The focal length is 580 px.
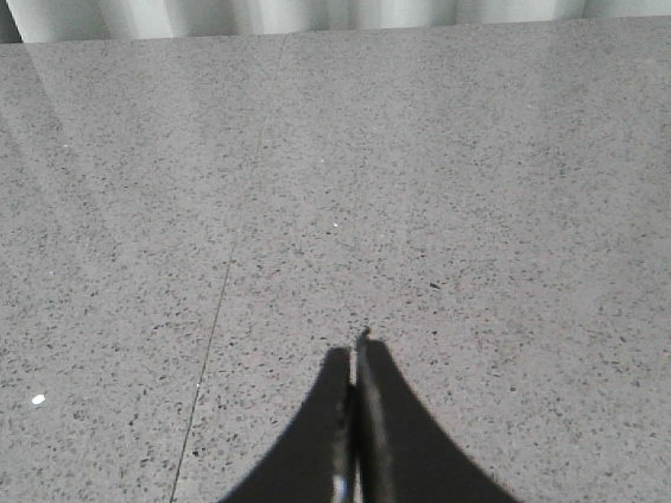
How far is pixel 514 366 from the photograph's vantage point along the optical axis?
0.966ft

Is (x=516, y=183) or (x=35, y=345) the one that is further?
(x=516, y=183)

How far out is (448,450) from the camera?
0.08m

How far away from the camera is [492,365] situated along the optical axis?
296mm

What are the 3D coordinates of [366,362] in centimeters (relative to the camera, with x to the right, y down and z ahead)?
(0.5, 1.9, 10.4)

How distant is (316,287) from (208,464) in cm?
11.4

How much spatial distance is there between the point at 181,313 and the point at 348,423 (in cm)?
26.5

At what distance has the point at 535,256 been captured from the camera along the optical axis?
349 mm

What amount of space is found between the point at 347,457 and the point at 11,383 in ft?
0.94

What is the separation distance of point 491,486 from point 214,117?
0.46m

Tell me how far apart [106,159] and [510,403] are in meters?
0.34

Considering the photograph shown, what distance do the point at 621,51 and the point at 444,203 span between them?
0.922 feet

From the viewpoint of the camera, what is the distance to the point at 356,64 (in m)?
0.54

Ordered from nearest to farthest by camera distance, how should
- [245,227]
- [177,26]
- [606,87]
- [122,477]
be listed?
1. [122,477]
2. [245,227]
3. [606,87]
4. [177,26]

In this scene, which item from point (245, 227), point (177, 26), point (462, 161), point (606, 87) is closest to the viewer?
point (245, 227)

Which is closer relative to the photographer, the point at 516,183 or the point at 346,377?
the point at 346,377

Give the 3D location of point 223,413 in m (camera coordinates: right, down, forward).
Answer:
(-0.054, 0.078, 0.287)

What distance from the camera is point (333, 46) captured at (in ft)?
1.88

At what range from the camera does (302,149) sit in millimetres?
447

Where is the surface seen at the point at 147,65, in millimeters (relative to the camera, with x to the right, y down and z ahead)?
(-182, -180, 567)

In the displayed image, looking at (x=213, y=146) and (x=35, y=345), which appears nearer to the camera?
(x=35, y=345)

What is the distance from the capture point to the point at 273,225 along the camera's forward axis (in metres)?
0.38

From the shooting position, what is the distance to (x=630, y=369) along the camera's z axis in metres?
0.29
